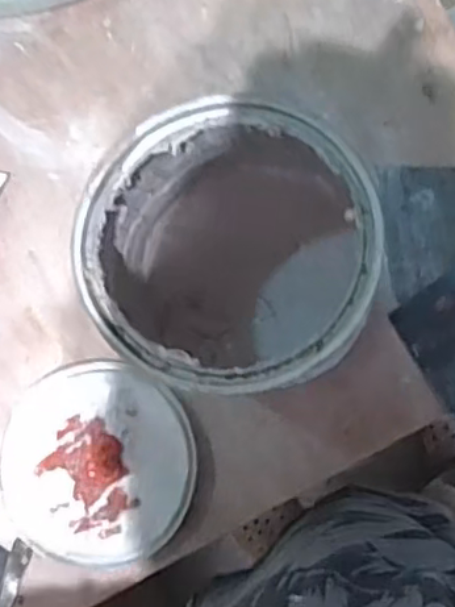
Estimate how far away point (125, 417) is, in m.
0.59
